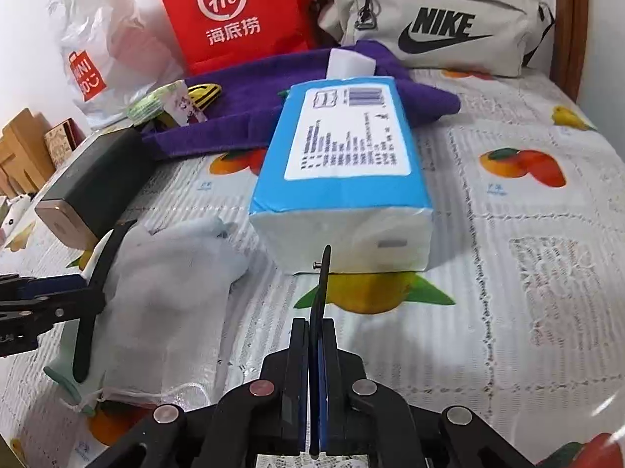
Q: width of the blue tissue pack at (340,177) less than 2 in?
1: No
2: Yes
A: 1
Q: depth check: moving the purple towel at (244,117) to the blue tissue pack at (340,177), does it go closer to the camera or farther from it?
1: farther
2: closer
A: 2
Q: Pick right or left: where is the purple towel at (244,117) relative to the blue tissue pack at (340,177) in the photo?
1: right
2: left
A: 2
